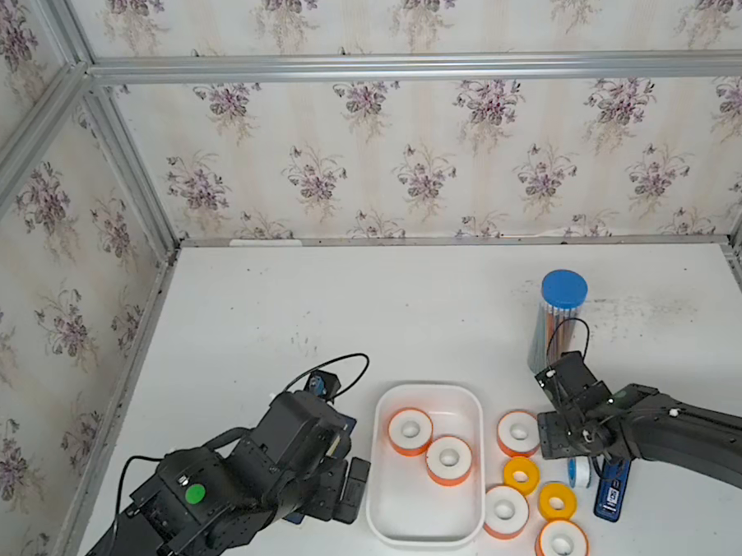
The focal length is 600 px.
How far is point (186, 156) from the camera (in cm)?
111.6
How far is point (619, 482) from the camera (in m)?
0.870
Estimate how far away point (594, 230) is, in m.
1.272
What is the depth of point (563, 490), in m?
0.896
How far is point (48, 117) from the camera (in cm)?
84.3
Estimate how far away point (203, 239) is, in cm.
125.7
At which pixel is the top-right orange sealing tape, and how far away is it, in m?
(448, 459), 0.926 m
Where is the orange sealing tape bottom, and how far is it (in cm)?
(562, 547), 84.5 cm
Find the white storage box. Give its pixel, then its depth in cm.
(426, 463), 90.1 cm
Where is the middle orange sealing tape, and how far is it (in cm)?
(410, 430), 95.0 cm
